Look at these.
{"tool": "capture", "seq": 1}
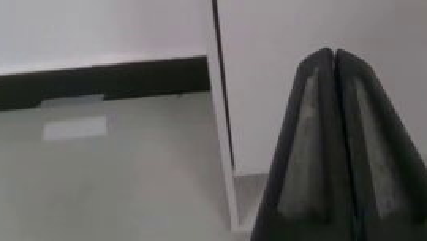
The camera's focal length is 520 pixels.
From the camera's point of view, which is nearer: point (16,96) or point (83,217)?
point (83,217)
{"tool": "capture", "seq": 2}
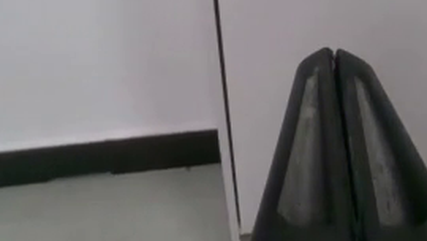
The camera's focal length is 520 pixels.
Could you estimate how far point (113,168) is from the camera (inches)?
24.6
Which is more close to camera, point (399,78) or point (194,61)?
point (399,78)
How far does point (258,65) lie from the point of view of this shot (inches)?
13.4
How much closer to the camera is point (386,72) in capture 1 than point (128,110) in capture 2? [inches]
9.3
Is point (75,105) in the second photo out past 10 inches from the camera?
yes
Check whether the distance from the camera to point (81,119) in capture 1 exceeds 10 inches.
yes
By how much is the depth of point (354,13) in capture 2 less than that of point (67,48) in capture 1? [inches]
9.6
